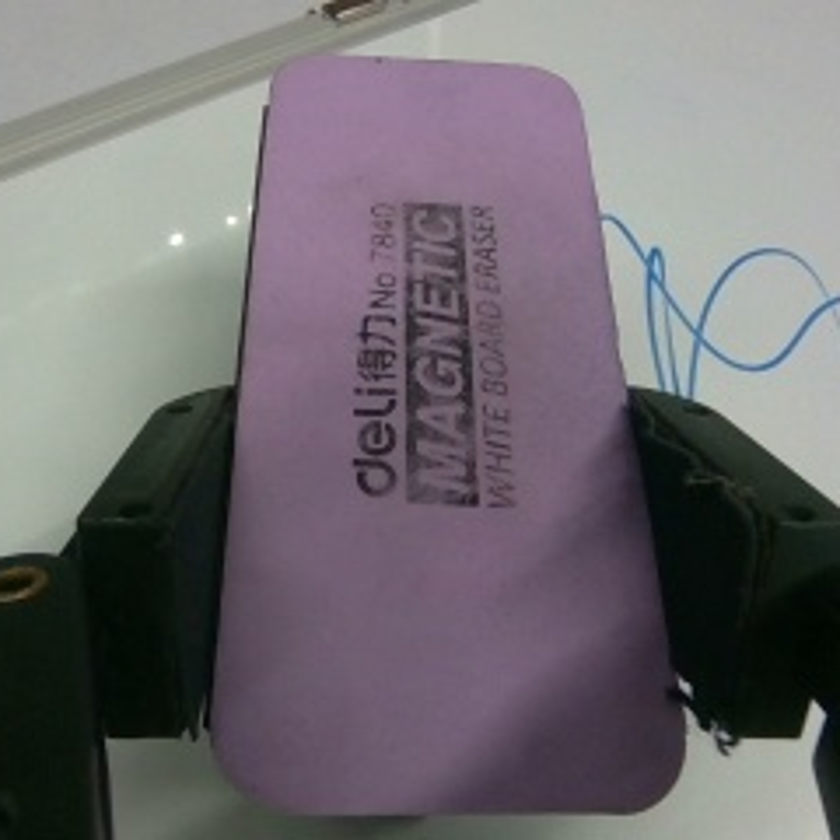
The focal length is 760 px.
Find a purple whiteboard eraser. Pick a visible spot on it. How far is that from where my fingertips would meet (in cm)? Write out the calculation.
Where the fingertips would meet: pixel (421, 471), depth ≈ 11.4 cm
Purple whiteboard eraser: pixel (446, 677), depth ≈ 8.0 cm
Forward = object depth - fingertip depth = 8.0 - 11.4 = -3.4 cm
Right of the fingertips ≈ 0.0 cm
Down from the fingertips ≈ 1.9 cm
Straight-line distance = sqrt(forward^2 + right^2 + down^2) = sqrt((-3.4)^2 + 0.0^2 + 1.9^2) = 3.9 cm
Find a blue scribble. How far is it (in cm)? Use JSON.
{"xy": [670, 316], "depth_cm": 17.6}
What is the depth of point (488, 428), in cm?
9.2
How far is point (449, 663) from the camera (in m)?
0.08
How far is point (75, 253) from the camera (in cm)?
17.4
